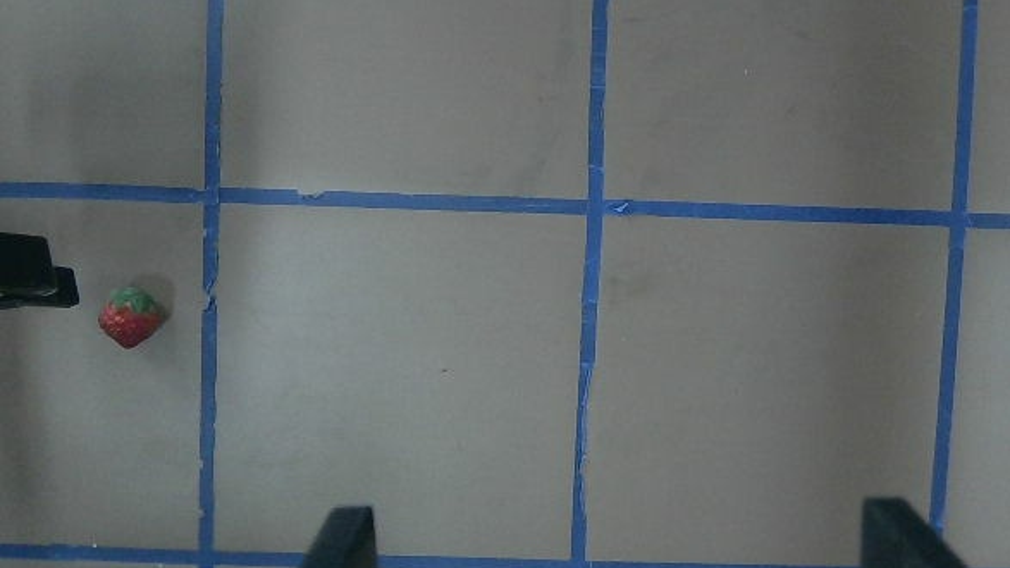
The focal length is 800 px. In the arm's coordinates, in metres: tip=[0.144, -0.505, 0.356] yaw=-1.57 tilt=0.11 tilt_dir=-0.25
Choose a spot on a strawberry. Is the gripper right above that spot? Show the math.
Strawberry: pixel (131, 315)
Going straight down, the gripper lands at: (563, 326)
Offset right in the image: about -0.260 m
Offset up in the image: about 0.016 m
Image right, in the arm's axes = (cos(yaw), sin(yaw)) = (cos(-1.57), sin(-1.57)) = (0.001, -1.000)
Image up, in the arm's axes = (-sin(yaw), cos(yaw)) = (1.000, 0.001)
Move = offset right * image right + offset up * image up = -0.260 * (0.001, -1.000) + 0.016 * (1.000, 0.001) = (0.016, 0.260) m
Goal = tip + move = (0.144, -0.505) + (0.016, 0.260) = (0.160, -0.245) m
Distance to move = sqrt(0.016^2 + 0.260^2) = 0.260 m
Lined up (within 0.02 m)? 0.260 >= 0.02, so no
